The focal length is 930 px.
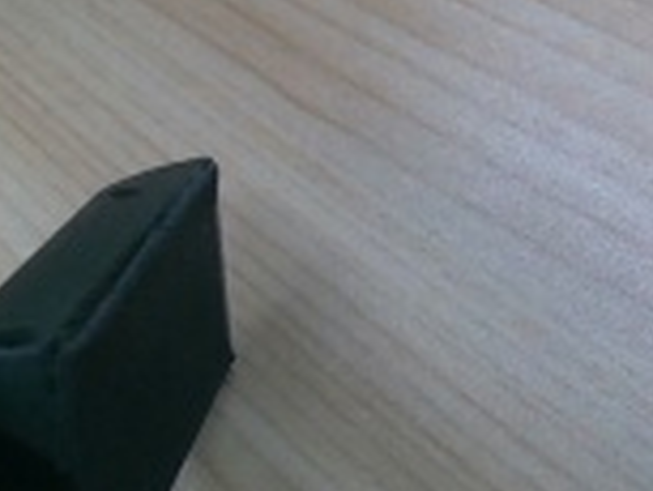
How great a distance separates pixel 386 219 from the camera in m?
0.121

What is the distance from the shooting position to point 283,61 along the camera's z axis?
132mm

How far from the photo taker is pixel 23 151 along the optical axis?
0.435 ft

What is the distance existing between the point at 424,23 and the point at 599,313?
0.049 meters

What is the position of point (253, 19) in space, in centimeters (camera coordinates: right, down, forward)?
(-1.0, -3.3, 13.5)

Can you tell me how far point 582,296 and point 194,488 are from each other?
5.1cm

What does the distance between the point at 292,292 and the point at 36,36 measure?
56mm

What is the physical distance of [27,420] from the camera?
68mm

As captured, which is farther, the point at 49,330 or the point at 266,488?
the point at 266,488

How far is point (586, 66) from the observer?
0.411 feet

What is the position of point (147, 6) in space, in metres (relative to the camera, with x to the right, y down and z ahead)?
(-0.026, -0.035, 0.139)

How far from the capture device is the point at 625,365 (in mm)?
110

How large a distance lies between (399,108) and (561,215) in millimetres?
27

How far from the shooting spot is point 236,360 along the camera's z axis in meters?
0.118

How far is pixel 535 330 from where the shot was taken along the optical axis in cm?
11.3

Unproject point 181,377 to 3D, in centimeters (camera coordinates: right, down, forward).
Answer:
(-1.2, 1.1, 8.6)

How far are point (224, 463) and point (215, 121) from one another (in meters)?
0.045

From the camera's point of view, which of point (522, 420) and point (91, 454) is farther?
point (522, 420)

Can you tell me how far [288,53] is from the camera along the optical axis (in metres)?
0.133

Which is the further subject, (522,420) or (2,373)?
(522,420)

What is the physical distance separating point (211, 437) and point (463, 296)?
3.4 centimetres
